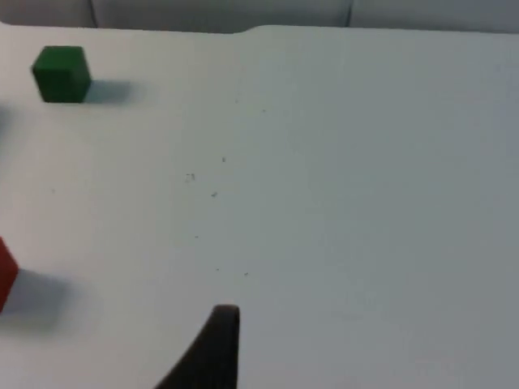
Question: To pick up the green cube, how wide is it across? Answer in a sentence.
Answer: The width of the green cube is 69mm.

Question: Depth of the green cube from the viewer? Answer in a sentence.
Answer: From where the picture was taken, the green cube is about 604mm away.

